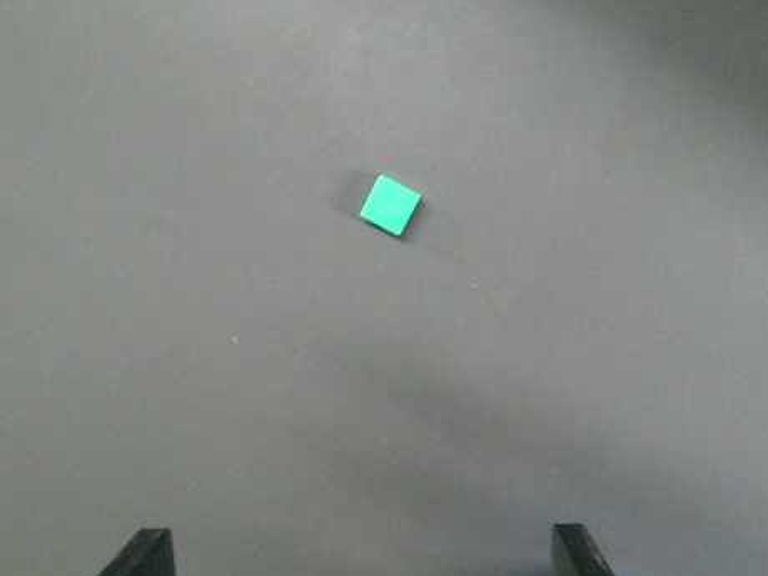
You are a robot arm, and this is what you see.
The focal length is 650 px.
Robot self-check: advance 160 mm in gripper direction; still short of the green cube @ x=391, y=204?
yes
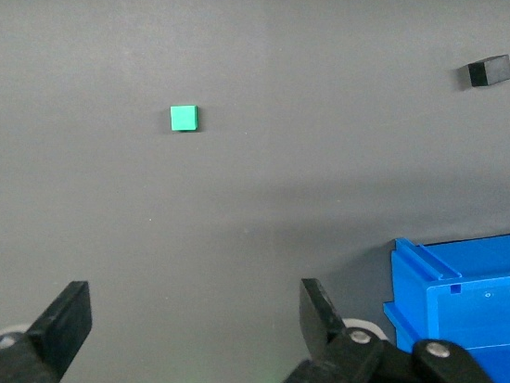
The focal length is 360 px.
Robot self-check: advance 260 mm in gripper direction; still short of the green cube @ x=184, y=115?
yes
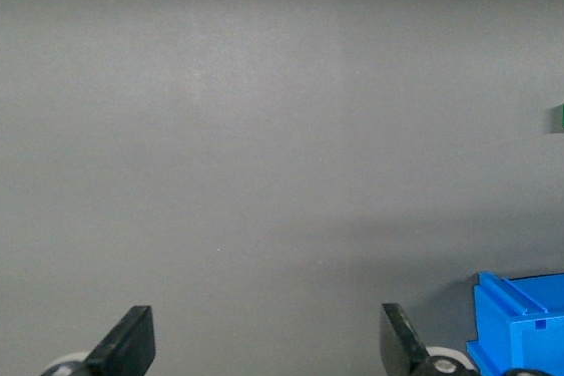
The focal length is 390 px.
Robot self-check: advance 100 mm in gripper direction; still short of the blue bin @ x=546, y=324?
yes
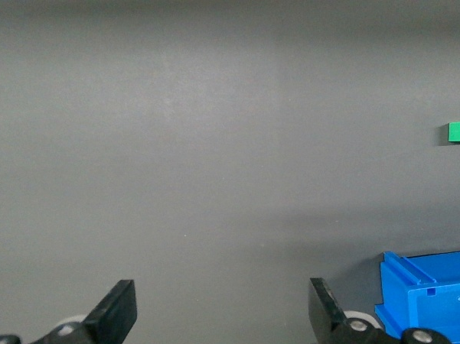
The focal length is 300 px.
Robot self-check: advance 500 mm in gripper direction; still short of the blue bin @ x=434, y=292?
no
